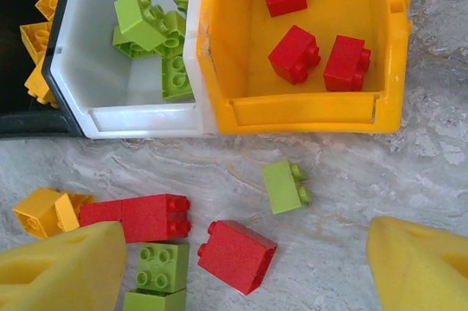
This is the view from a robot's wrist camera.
To get rid of the part of the white bin at pixel (142, 122) with a single half-width crop, which side should I cut away, right or left?
A: right
B: left
B

If only the right half of the picture were kept, would the part of the white bin at pixel (142, 122) be cropped out?
A: yes
B: no
A

